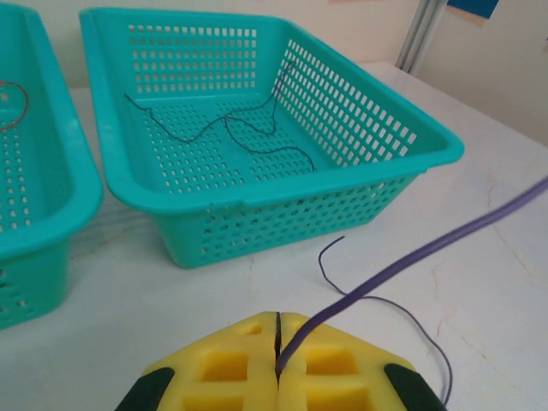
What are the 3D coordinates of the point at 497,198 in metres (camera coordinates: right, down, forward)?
(0.272, -0.008, 0.406)

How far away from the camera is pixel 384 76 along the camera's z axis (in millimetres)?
669

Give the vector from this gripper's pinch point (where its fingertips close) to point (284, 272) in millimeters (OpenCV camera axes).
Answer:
(7, 20, 181)

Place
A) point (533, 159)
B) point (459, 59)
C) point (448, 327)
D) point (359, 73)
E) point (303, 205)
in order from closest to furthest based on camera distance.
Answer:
point (303, 205), point (448, 327), point (359, 73), point (533, 159), point (459, 59)

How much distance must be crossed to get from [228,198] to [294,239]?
0.406ft

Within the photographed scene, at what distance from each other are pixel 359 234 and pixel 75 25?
417mm

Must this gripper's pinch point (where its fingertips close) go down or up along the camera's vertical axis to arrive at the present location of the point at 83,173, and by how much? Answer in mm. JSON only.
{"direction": "up", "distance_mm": 51}

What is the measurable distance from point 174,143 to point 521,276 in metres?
0.376

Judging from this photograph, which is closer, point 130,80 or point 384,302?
point 384,302

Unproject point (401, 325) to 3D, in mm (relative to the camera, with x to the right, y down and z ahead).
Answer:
(96, 92, 255)

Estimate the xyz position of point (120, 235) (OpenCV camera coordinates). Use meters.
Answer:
(-0.126, 0.025, 0.274)

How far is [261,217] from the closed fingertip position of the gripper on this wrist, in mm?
136

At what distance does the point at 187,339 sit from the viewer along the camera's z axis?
22.1cm

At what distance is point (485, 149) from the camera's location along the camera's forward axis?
500 millimetres

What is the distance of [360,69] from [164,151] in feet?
0.741

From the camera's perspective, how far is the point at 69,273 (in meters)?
0.242

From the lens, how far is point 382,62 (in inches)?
29.05

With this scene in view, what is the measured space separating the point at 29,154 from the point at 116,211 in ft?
0.378

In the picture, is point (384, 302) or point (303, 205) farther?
point (384, 302)

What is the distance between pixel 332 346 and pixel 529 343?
10.90 inches

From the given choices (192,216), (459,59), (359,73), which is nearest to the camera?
(192,216)

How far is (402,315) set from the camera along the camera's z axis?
10.30 inches

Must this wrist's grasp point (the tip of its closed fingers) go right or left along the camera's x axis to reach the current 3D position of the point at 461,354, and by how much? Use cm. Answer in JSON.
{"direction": "right", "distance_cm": 13.5}

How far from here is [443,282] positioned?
11.52 inches

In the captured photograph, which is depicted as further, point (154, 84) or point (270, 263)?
point (154, 84)

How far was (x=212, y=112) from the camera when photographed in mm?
443

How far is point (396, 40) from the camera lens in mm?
729
